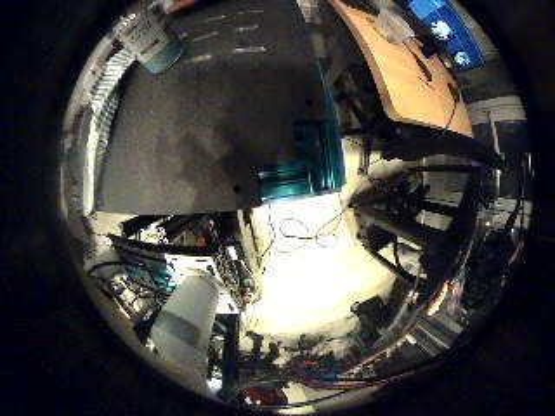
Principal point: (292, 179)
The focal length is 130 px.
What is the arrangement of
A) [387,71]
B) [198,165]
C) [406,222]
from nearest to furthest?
[198,165], [387,71], [406,222]

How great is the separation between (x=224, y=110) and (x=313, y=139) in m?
0.114

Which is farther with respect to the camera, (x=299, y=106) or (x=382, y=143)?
(x=382, y=143)

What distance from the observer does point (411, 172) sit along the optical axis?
0.860 metres

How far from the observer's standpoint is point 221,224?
60.5 cm

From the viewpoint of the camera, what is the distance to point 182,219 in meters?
0.337

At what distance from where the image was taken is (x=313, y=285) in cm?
101.2

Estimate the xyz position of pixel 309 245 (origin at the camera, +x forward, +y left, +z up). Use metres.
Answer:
(1.009, -0.128, -0.591)

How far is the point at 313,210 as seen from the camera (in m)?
1.007

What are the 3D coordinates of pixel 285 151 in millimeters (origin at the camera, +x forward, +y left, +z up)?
(145, 10, 26)

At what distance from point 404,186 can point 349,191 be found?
471 mm

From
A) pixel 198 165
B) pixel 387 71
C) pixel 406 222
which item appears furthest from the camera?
pixel 406 222

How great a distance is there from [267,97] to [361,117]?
1.011 metres

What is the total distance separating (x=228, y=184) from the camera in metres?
0.135

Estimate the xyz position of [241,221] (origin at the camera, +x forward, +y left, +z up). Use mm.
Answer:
(653, 283, -249)

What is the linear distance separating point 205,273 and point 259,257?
2.638 ft

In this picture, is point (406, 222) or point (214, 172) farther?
point (406, 222)

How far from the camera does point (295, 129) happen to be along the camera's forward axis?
0.516ft

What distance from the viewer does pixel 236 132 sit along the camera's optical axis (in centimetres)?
13.5

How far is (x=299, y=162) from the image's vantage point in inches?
6.29

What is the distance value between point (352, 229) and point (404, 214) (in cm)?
46.9

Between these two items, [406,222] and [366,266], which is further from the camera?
[366,266]

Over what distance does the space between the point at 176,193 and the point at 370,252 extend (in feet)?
3.694
